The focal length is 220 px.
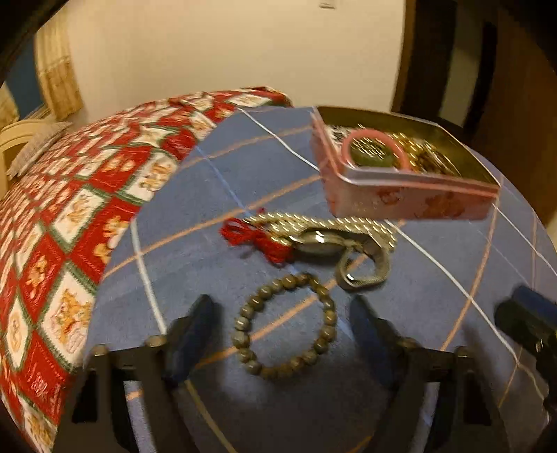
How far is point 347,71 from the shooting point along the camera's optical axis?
99.6cm

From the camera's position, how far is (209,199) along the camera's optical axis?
17.6 cm

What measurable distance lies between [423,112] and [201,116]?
10.061 feet

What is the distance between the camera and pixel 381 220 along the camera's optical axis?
0.162 metres

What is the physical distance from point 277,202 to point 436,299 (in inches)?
5.73

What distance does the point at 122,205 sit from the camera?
0.194m

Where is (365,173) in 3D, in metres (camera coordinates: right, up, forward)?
(0.059, 0.036, 0.134)

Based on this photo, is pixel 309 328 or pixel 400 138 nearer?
pixel 309 328

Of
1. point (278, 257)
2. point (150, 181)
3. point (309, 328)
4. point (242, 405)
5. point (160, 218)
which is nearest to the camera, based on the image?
point (242, 405)

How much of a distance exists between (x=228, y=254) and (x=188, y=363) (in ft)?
0.263

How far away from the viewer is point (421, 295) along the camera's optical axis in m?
0.118

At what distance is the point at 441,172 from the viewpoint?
0.180m

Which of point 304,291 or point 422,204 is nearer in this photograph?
point 304,291

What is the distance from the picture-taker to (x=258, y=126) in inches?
10.46

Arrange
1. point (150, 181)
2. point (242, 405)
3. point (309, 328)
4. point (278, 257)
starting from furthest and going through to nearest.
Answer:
1. point (150, 181)
2. point (278, 257)
3. point (309, 328)
4. point (242, 405)

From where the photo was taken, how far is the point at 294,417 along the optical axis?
0.075 meters

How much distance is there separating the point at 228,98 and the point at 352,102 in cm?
105.7

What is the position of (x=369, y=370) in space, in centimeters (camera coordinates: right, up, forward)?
(5.0, -7.8, 9.1)

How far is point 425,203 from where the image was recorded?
149mm

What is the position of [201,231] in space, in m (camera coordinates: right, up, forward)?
(-0.057, -0.003, 0.152)

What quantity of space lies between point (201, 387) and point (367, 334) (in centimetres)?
8.7

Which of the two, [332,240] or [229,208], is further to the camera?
[229,208]

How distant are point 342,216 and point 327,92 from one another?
131.1cm
